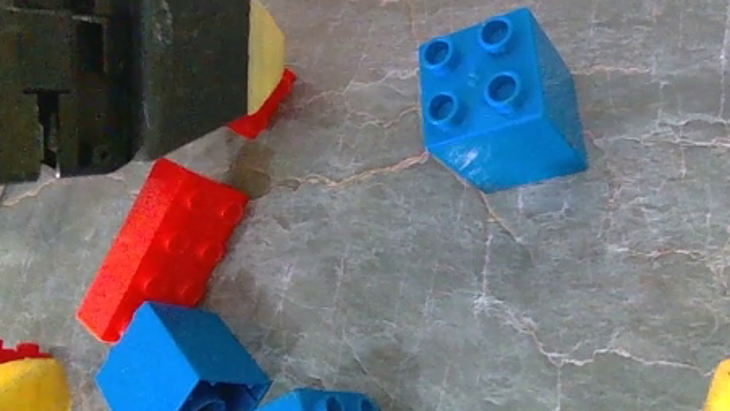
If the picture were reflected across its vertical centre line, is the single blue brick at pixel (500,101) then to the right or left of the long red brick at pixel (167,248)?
Left

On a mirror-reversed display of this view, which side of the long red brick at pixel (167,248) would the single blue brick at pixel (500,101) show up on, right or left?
Left

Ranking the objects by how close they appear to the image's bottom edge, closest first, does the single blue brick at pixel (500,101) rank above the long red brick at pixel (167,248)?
No

